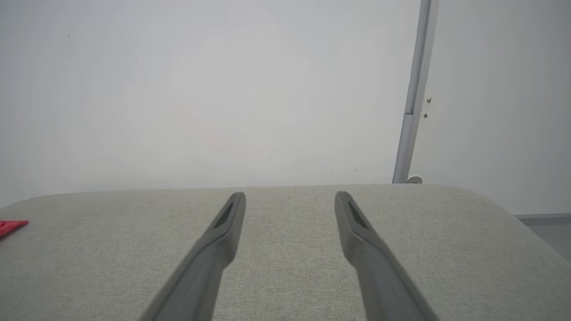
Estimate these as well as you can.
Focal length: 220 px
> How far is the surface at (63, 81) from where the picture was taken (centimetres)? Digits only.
54.4
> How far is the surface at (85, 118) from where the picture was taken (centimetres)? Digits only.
58.4
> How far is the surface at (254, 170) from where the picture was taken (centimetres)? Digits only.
62.1
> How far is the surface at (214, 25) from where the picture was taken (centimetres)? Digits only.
48.0
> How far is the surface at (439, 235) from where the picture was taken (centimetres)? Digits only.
29.9
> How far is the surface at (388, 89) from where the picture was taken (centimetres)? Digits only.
51.4
